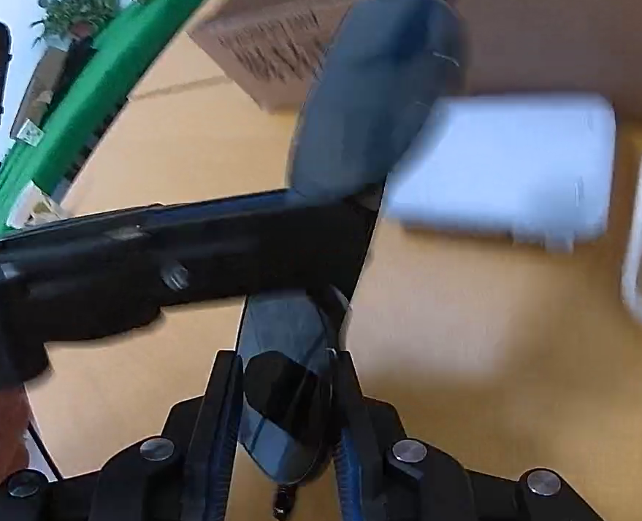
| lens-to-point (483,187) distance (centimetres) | 17.4 |
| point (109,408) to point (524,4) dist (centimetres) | 34.8 |
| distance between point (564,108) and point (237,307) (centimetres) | 20.6 |
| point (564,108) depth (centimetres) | 16.5 |
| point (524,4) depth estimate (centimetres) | 14.2 |
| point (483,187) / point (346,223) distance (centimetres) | 11.7 |
